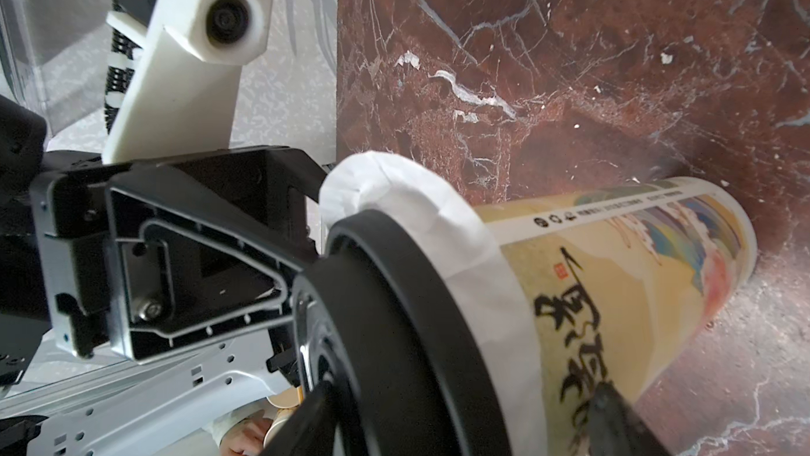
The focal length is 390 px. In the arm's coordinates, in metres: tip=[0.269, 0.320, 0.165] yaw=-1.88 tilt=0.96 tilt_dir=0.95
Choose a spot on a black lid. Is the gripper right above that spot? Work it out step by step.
Black lid: pixel (417, 336)
Where the gripper would land: (734, 243)
Gap right in the picture: about 0.003 m
Gap up in the picture: about 0.023 m (measured parallel to the ground, though from here the point appears below the landing spot)
Picture right, in the arm's axes = (cos(yaw), sin(yaw)) = (cos(-1.88), sin(-1.88)) = (-0.304, -0.953)
Picture up, in the arm's axes = (-sin(yaw), cos(yaw)) = (0.953, -0.304)
Move = gap right * picture right + gap up * picture up = 0.003 * (-0.304, -0.953) + 0.023 * (0.953, -0.304) = (0.021, -0.010) m
Target = tip + move = (0.269, 0.320) + (0.021, -0.010) = (0.290, 0.310) m
Distance to move = sqrt(0.021^2 + (-0.010)^2) = 0.023 m
Lined up (within 0.02 m)? 0.023 >= 0.02, so no
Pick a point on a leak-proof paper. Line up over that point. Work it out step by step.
Leak-proof paper: pixel (398, 197)
Where the gripper would land: (734, 243)
Gap right in the picture: about -0.017 m
Gap up in the picture: about 0.044 m
Picture right, in the arm's axes = (cos(yaw), sin(yaw)) = (cos(-1.88), sin(-1.88)) = (-0.304, -0.953)
Picture up, in the arm's axes = (-sin(yaw), cos(yaw)) = (0.953, -0.304)
Move = gap right * picture right + gap up * picture up = -0.017 * (-0.304, -0.953) + 0.044 * (0.953, -0.304) = (0.047, 0.003) m
Target = tip + move = (0.269, 0.320) + (0.047, 0.003) = (0.316, 0.323) m
Distance to move = sqrt(0.047^2 + 0.003^2) = 0.047 m
Lined up before moving (within 0.02 m)? 0.047 >= 0.02, so no
